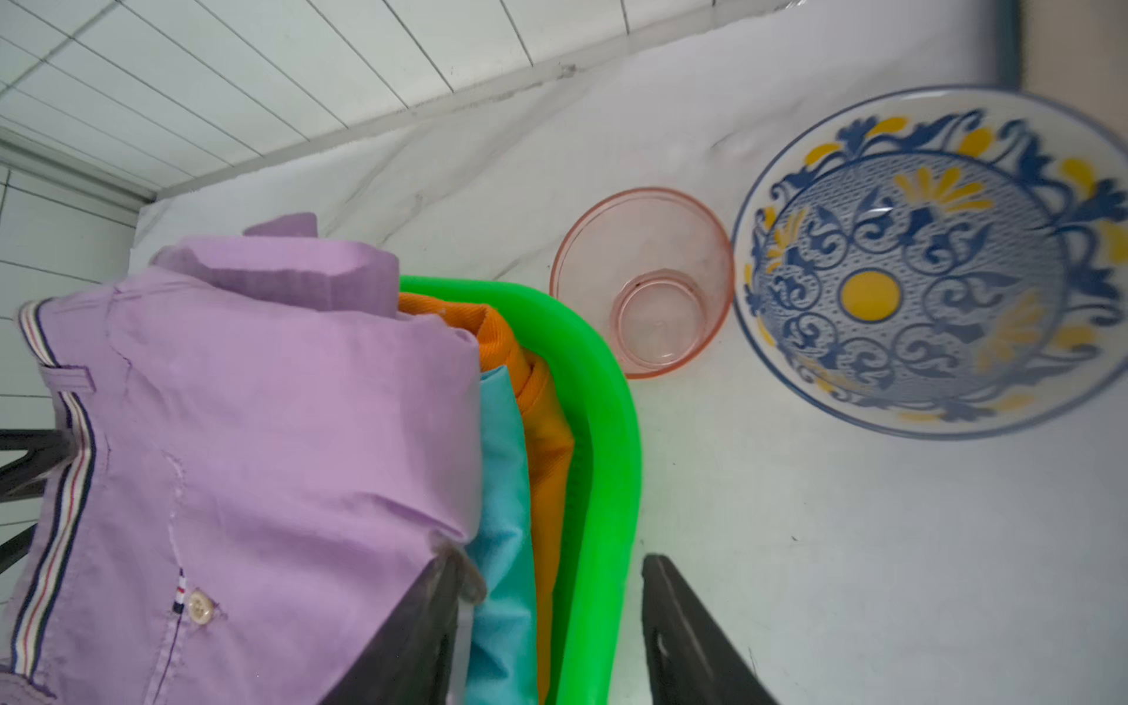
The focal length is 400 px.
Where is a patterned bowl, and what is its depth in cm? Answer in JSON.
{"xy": [930, 238], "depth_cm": 16.7}
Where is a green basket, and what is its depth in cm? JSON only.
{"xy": [593, 618], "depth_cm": 12.3}
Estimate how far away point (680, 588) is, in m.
0.079
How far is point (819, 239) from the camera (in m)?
0.181
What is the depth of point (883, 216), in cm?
17.3
